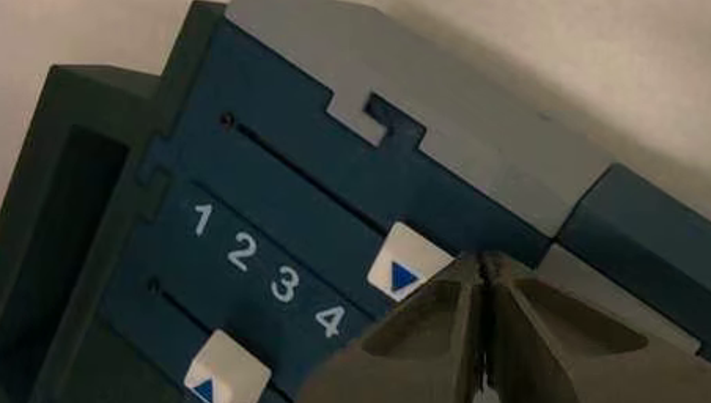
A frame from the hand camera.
(1) Depth reading at the top slider at x=406, y=263, in centimetres? Roughly is fine.
Solution: About 14 centimeters.
(2) Tell me the distance between the spot at pixel x=58, y=194 and the top slider at x=406, y=263. In centimetres, please. Roughly is fine.
Solution: About 12 centimeters.
(3) Which has the larger depth value, the spot at pixel x=209, y=219 or the spot at pixel x=521, y=214?
Solution: The spot at pixel x=209, y=219.
(4) Using depth, how far is the spot at pixel x=655, y=183 from the spot at pixel x=521, y=214, in centimetres? Roughly is fine.
Solution: About 9 centimeters.
